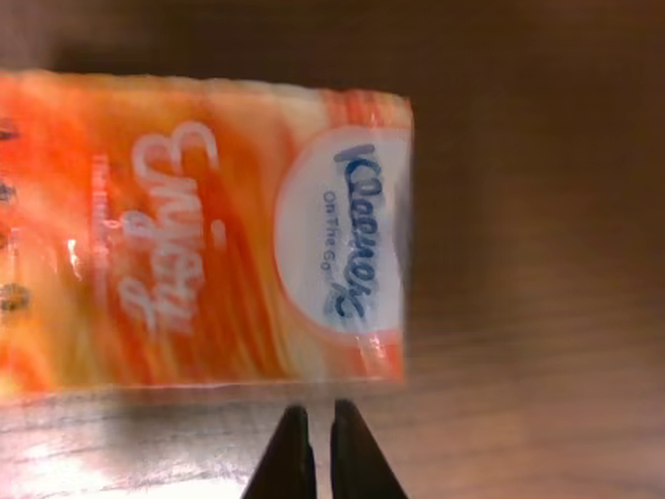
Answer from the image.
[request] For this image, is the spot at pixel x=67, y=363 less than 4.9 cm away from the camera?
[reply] Nope
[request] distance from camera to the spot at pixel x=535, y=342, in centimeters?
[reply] 13 cm
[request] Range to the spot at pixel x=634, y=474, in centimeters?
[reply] 14 cm
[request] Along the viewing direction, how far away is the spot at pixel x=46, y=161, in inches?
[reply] 3 in
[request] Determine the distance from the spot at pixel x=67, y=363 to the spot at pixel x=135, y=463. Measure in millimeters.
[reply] 43 mm
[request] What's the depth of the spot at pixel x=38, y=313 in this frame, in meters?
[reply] 0.08 m
